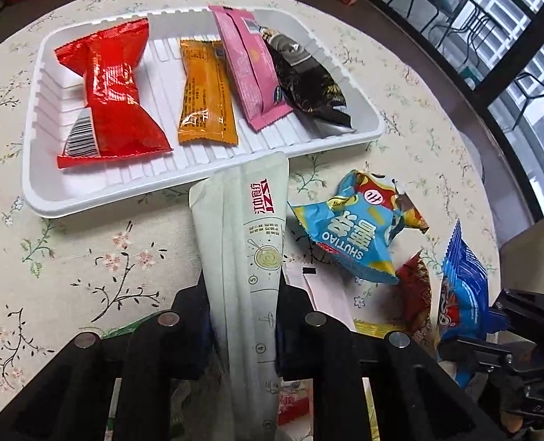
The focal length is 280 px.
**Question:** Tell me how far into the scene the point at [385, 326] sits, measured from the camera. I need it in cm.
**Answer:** 18 centimetres.

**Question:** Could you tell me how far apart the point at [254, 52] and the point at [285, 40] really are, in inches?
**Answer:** 2 inches.

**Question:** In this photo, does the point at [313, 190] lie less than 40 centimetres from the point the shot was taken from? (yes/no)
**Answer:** Yes.

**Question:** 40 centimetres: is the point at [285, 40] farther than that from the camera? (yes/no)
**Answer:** No.

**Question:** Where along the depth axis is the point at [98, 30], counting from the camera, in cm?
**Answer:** 17 centimetres.

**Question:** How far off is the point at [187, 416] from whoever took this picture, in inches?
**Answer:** 5 inches.

